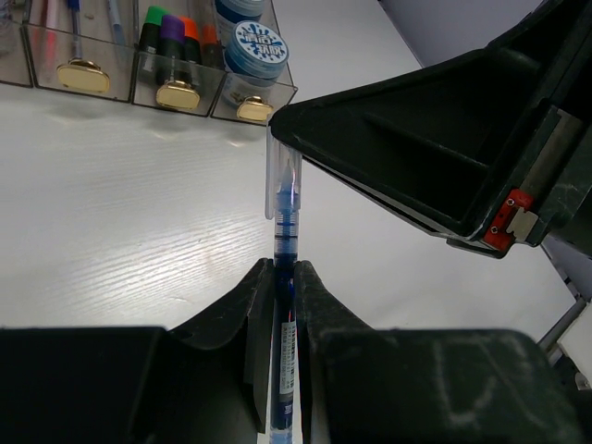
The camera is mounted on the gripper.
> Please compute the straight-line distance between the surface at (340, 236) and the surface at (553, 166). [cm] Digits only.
29.4
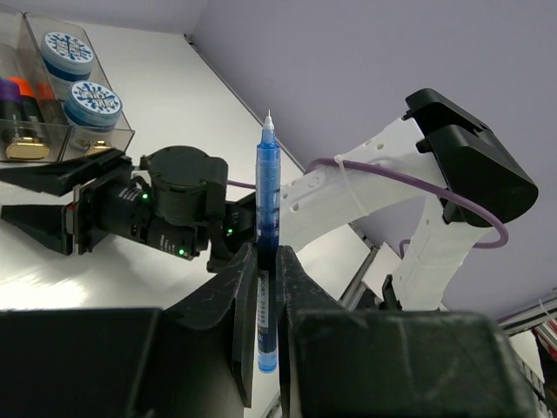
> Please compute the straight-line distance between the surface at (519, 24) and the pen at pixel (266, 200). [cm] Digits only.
68.4
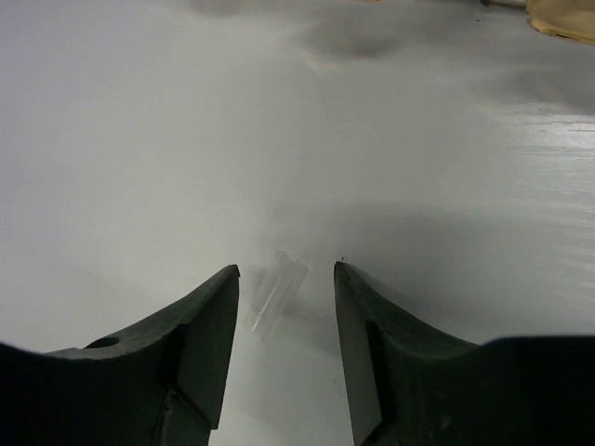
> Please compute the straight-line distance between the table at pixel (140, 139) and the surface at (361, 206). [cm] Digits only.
14.3
